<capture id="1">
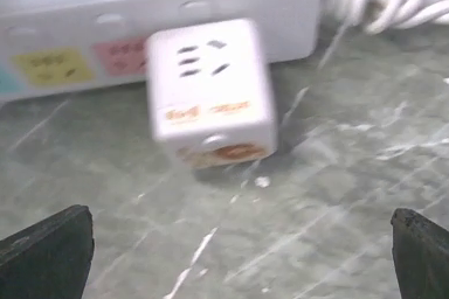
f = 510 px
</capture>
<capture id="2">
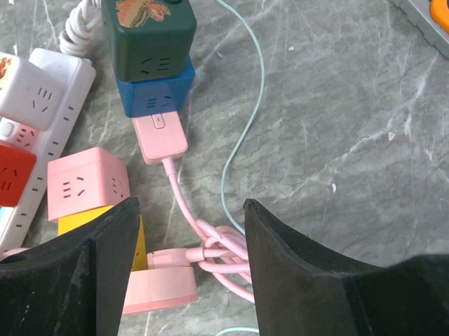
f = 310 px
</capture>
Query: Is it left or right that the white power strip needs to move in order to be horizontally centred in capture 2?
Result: right
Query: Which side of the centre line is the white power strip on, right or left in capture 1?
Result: left
